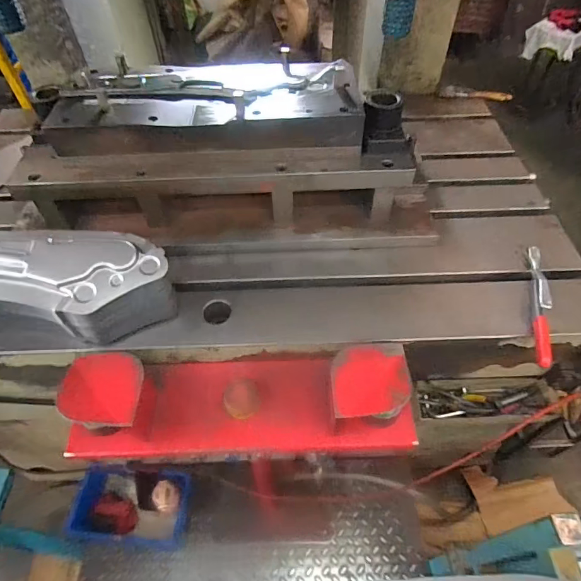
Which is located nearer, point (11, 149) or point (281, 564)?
point (11, 149)

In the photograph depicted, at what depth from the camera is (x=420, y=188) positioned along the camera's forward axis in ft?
2.801

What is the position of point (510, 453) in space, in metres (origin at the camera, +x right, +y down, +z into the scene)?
(0.866, 0.642, 1.567)

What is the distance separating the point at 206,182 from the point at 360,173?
29.3 centimetres

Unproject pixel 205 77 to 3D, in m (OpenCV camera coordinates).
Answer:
(-0.168, -0.419, 0.787)

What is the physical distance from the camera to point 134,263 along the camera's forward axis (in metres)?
0.619

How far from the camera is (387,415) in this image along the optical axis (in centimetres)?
57.7

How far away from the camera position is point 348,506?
49.33 inches

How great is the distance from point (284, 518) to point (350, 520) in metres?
0.203

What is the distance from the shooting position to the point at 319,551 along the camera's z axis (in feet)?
3.881

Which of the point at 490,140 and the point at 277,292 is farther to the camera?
the point at 490,140

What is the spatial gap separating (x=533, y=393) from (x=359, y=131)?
2.353 feet

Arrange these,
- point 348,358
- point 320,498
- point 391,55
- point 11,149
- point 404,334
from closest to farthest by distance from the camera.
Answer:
point 348,358, point 404,334, point 11,149, point 391,55, point 320,498

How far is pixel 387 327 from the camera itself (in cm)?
70.9

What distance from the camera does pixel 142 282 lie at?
616mm

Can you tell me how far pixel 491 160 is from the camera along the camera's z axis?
988 mm

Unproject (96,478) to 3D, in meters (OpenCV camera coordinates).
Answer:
(-0.622, 0.602, 1.288)

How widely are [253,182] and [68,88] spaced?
1.299 feet

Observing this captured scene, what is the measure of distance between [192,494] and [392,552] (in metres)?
0.645

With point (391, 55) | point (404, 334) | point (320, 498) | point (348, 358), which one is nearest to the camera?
point (348, 358)

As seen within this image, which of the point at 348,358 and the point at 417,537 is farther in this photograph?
the point at 417,537

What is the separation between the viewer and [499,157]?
99.9cm

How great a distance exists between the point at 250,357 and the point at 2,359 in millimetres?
447
